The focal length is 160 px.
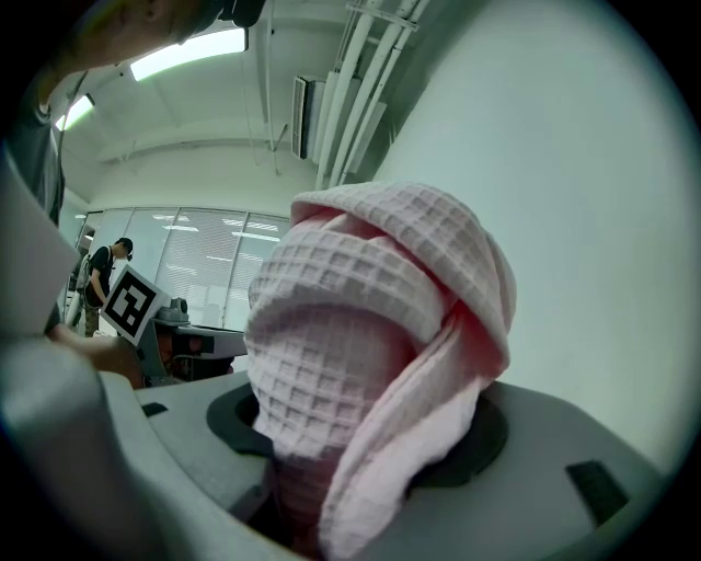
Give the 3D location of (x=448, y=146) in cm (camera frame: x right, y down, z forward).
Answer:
(42.2, -59.7, 55.0)

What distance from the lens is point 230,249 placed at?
5.830ft

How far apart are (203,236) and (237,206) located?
1.936ft

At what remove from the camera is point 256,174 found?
1891 mm

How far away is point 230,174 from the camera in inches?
69.73

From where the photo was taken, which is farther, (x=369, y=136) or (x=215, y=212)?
(x=215, y=212)

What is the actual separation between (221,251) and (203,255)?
269mm

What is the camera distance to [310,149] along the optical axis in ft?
4.99

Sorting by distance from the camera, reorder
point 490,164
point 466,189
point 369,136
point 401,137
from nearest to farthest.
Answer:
point 490,164, point 466,189, point 401,137, point 369,136

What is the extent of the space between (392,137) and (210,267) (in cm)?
245.1

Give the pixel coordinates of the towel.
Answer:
(362,330)

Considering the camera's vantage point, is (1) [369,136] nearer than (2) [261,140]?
Yes

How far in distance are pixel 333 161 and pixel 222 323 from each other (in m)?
2.32

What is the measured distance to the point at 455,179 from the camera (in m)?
0.53

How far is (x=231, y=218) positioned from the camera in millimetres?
1793

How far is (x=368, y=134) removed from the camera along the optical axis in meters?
1.23

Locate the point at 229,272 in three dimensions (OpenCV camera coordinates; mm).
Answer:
(-1519, -108, 1757)

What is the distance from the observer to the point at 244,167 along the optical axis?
184.1 cm
